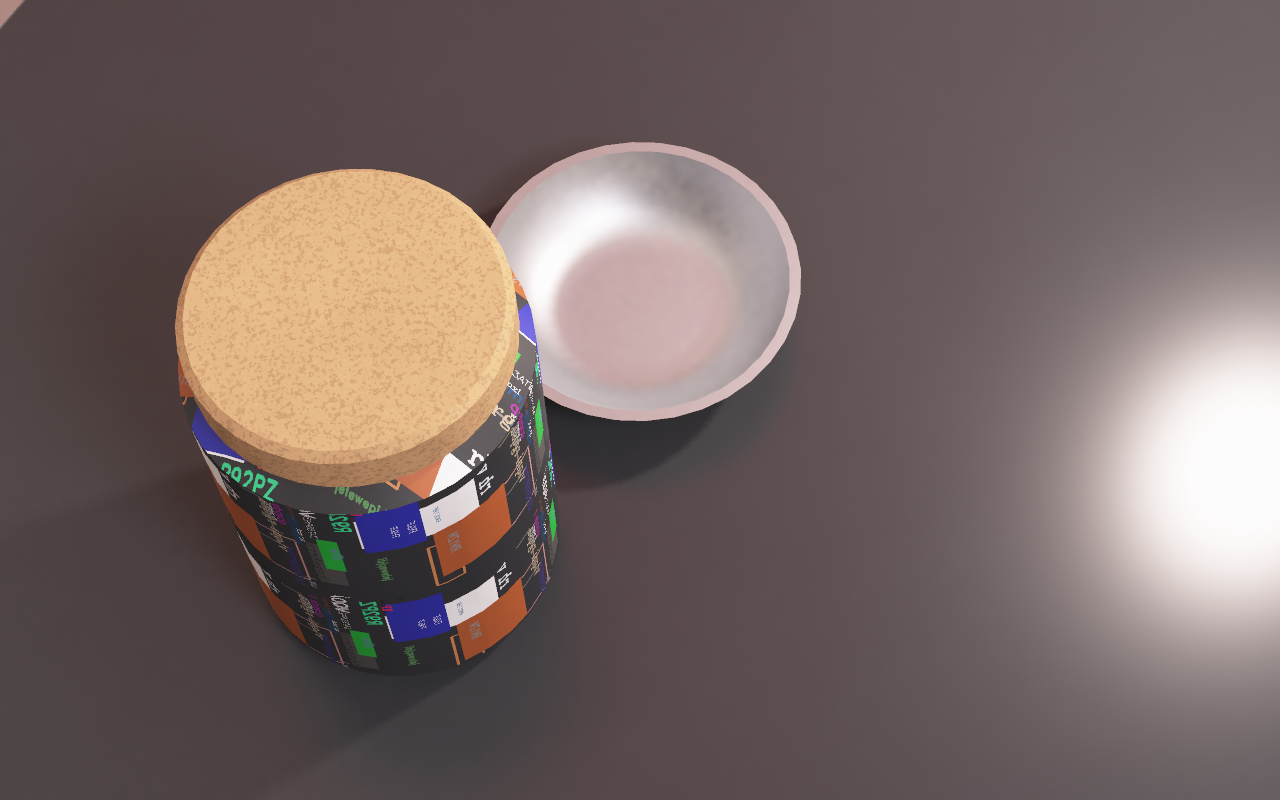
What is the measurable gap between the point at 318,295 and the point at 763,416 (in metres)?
0.160

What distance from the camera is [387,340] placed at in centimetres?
46.6

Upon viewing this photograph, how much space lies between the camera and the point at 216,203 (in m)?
0.629

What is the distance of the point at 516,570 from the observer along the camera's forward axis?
21.02 inches

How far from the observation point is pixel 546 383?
1.898ft

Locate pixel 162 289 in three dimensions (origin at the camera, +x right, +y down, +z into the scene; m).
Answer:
(-0.133, -0.031, 0.616)

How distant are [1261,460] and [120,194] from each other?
0.324 metres

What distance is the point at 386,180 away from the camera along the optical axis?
1.592 feet

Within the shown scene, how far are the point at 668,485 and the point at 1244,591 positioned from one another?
15.1cm

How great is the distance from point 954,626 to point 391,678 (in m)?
0.144

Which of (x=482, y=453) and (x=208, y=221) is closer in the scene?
(x=482, y=453)

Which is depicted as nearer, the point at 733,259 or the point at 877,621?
the point at 877,621

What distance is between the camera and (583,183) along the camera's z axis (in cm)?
61.1

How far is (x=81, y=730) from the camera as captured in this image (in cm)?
55.6

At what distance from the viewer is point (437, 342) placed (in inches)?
18.34

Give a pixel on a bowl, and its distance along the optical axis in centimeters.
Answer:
(650, 278), 60.9 centimeters

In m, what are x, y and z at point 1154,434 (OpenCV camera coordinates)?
(0.137, 0.009, 0.588)
